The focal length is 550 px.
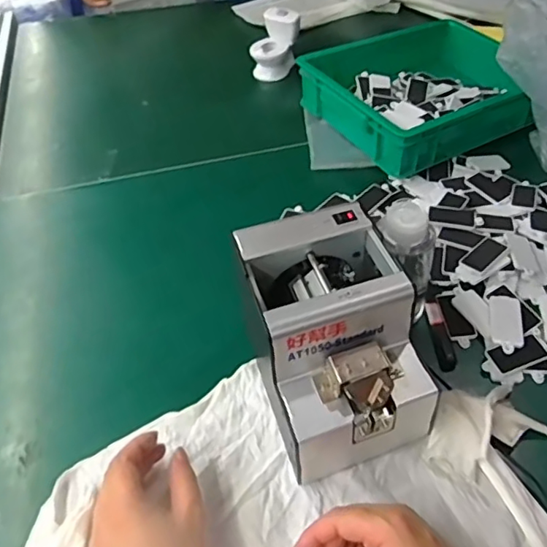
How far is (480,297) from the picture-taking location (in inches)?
23.38

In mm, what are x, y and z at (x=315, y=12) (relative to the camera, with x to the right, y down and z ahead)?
(89, -560, 1136)

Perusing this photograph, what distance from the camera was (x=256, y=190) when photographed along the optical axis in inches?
31.30

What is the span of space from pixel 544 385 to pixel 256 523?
29.9 centimetres

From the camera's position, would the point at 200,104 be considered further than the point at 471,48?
Yes

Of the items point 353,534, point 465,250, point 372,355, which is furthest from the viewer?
point 465,250

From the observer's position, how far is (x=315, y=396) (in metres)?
0.458

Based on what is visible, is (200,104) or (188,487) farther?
(200,104)

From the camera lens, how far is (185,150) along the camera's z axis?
0.928m

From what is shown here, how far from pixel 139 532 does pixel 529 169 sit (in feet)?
2.282

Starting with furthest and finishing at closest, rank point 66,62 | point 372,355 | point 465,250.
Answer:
point 66,62
point 465,250
point 372,355

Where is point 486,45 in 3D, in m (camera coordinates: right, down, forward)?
(0.366, -0.393, 0.891)

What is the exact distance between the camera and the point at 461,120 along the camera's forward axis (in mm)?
739

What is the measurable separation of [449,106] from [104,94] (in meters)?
0.830

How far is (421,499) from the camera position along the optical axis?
475 millimetres

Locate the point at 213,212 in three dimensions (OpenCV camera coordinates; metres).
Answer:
(-0.085, -0.089, 0.800)

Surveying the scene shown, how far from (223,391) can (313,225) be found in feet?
0.609

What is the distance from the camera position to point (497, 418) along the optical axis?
1.632 ft

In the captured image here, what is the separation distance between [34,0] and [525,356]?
4.081 ft

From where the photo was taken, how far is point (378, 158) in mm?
752

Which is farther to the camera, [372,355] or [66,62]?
[66,62]

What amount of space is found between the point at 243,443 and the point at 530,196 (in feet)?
1.556

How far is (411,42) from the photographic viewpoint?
0.968 meters
